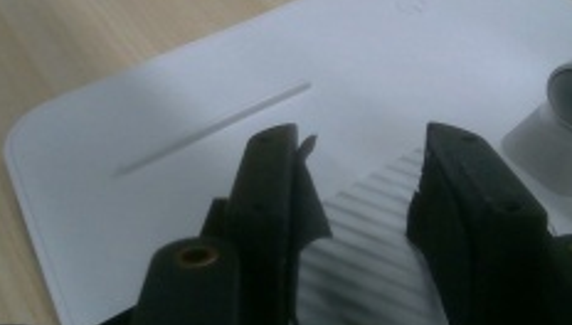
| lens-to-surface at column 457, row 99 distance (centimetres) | 14 |
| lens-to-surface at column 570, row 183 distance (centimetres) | 11 |
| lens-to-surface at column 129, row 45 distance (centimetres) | 19 |
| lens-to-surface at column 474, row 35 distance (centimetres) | 16 |
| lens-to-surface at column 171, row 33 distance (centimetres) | 19 |
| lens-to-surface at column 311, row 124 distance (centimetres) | 14 |
